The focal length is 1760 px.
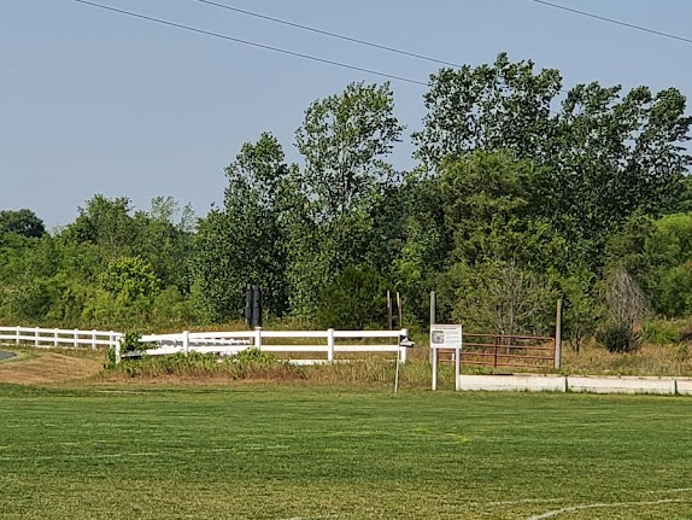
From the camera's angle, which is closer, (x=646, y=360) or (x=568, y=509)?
(x=568, y=509)

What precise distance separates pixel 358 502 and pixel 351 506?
0.34m

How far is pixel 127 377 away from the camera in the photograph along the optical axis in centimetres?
4842

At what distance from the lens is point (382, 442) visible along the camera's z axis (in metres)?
25.1

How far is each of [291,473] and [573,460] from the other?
13.7ft

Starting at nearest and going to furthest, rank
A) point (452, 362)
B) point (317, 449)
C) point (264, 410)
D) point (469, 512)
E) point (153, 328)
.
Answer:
point (469, 512), point (317, 449), point (264, 410), point (452, 362), point (153, 328)

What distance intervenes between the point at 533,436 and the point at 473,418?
447 cm

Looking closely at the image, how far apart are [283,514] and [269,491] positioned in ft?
6.78

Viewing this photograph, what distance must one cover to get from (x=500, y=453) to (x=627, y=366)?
86.9 feet

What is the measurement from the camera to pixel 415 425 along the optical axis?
2905cm

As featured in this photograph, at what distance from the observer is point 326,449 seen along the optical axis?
23683 mm

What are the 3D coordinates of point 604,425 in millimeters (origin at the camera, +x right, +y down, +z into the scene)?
(4304, 2753, 29639)

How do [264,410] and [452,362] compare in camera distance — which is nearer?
[264,410]

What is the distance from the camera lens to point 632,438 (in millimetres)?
26556

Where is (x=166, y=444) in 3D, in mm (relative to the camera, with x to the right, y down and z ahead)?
(-2465, 2542, 24221)

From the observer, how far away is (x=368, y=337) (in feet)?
171

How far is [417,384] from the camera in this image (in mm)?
43723

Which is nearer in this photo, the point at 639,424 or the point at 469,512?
the point at 469,512

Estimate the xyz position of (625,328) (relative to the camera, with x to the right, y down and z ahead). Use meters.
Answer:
(11.12, 2.74, 70.98)

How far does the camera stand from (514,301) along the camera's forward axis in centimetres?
6414

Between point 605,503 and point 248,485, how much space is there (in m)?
3.79

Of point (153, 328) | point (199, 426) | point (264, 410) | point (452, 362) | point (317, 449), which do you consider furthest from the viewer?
point (153, 328)

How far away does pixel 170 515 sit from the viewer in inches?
614
